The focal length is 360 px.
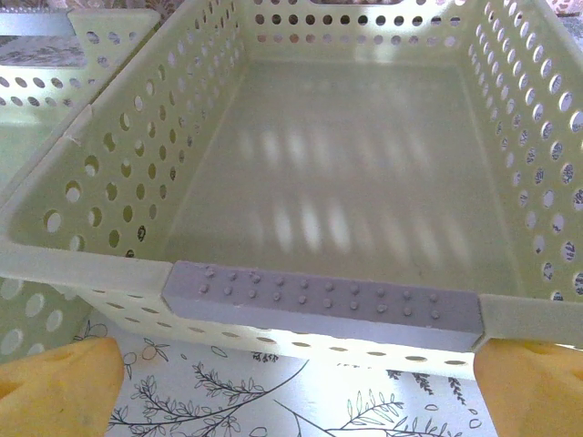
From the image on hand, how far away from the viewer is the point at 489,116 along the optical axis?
0.24m

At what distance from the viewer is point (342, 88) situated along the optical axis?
294 mm

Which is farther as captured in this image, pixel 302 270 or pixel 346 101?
pixel 346 101

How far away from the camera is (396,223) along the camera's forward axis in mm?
203

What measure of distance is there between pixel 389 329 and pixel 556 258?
12.4cm

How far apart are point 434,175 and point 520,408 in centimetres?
16.9

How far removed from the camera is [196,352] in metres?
0.17

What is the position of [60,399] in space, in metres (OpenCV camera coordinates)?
(-0.047, 0.037, 0.071)

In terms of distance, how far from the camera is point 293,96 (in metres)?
0.29

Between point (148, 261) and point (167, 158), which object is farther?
point (167, 158)

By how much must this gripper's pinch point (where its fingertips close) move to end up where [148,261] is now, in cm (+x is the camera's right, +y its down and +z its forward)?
(-4.2, -2.3, 0.6)

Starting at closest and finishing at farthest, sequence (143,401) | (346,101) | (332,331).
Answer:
(332,331) < (143,401) < (346,101)

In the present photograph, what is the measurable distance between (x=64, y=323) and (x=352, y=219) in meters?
0.15

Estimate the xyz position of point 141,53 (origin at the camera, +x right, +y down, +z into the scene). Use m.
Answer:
(-0.075, -0.082, 0.174)

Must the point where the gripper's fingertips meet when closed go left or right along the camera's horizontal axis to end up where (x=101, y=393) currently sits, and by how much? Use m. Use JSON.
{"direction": "left", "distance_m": 0.048}

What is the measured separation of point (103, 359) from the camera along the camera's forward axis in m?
0.09

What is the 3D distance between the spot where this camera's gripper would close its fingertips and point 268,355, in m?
0.08

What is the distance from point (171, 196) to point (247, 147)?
0.07 m

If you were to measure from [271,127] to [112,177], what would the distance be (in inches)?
5.33

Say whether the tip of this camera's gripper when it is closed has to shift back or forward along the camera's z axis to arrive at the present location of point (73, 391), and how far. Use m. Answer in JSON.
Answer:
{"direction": "back", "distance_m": 0.018}

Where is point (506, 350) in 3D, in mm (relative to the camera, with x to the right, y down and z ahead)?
(49, 30, 81)

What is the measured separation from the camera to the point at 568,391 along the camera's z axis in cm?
6.3

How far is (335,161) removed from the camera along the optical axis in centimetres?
23.8

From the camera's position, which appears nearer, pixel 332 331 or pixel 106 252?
pixel 332 331

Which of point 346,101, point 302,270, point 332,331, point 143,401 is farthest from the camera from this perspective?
point 346,101

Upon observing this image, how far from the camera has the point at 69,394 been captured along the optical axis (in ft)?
0.24

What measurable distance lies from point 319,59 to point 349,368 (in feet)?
0.88
